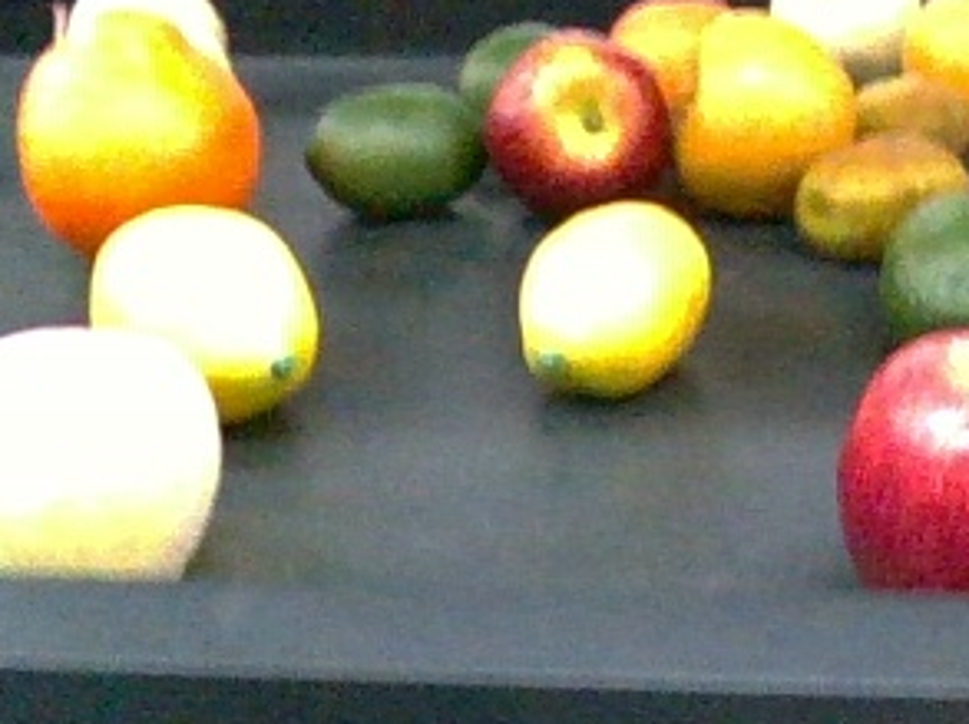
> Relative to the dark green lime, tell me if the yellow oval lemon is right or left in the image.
left
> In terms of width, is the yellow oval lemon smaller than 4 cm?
no
